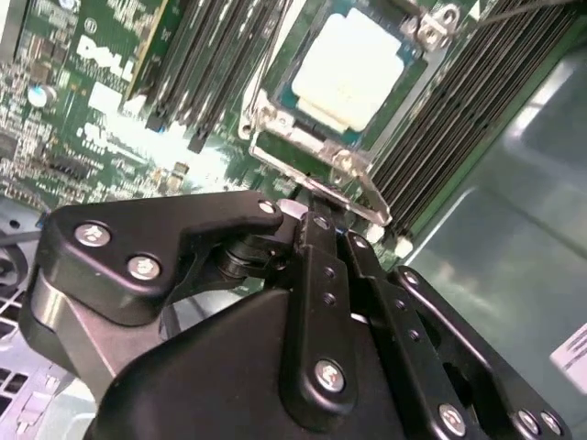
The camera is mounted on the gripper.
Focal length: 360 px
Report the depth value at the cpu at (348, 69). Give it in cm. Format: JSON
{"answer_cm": 17.1}
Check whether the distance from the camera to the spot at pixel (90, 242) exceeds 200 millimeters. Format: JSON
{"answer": false}
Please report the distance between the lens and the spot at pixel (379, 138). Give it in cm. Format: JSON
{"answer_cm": 19.3}
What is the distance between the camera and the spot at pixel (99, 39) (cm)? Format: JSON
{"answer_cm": 16.6}
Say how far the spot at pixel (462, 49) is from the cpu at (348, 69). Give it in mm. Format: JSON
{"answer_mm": 60}
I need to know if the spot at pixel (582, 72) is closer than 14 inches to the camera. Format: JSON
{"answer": true}
